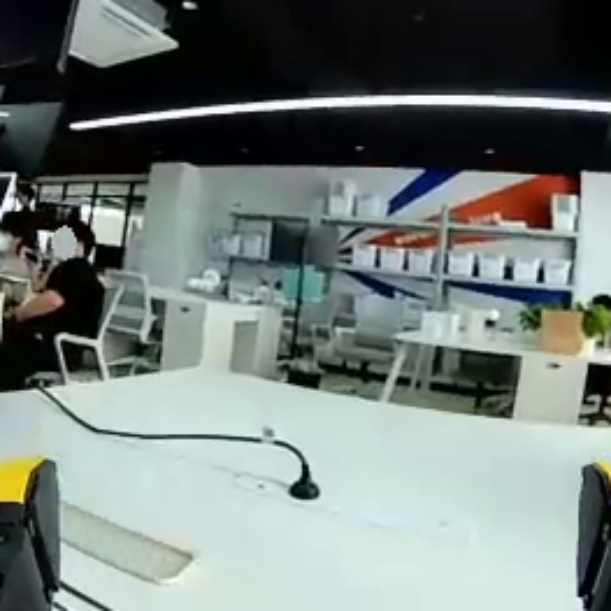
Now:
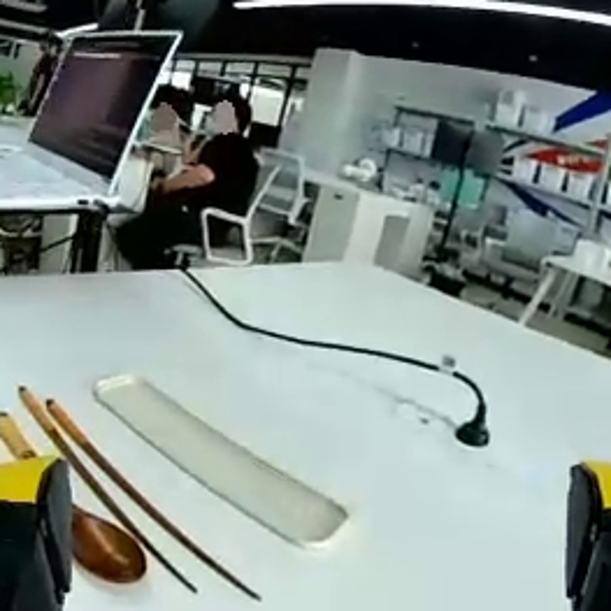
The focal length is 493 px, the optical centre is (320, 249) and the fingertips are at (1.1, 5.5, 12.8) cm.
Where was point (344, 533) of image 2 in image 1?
[195, 572]
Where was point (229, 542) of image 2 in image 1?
[98, 584]
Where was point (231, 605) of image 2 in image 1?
out of view
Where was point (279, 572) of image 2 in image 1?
[144, 604]
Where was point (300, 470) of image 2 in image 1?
[152, 531]
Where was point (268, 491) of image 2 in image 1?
[127, 547]
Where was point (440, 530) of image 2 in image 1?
[280, 563]
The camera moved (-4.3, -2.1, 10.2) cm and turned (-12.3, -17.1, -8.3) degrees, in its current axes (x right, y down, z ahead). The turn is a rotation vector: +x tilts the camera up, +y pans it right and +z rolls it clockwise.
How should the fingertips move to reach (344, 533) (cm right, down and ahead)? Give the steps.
Same point in image 1: (195, 572)
Lens distortion: too large to triangulate
Depth: about 30.2 cm
Right of the camera: about 1.7 cm
Down from the camera: about 19.8 cm
Offset = (right, down, depth) - fingertips = (1.7, 19.8, 30.2) - (1.1, 5.5, 12.8) = (0.6, 14.3, 17.4) cm
Would the fingertips close on that exact spot? no
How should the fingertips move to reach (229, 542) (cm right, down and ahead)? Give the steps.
Same point in image 1: (98, 584)
Lens distortion: too large to triangulate
Depth: about 27.0 cm
Right of the camera: about -5.8 cm
Down from the camera: about 18.7 cm
Offset = (right, down, depth) - fingertips = (-5.8, 18.7, 27.0) - (1.1, 5.5, 12.8) = (-6.9, 13.2, 14.2) cm
Would the fingertips close on that exact spot? no
